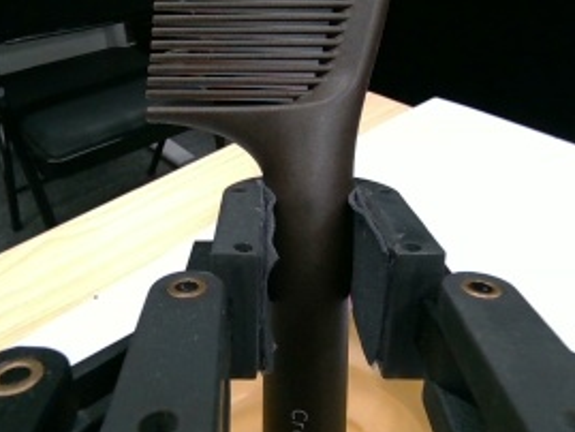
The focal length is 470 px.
Point x=37, y=253 nearer to the lens than point x=488, y=39? True or false?
Answer:
True.
is the camera less than 73 centimeters away from point x=197, y=148
True or false?
Answer:
False.
What's the z-distance of point x=475, y=330 from the camera, in centimeters?
Answer:
Around 6.5 centimeters.
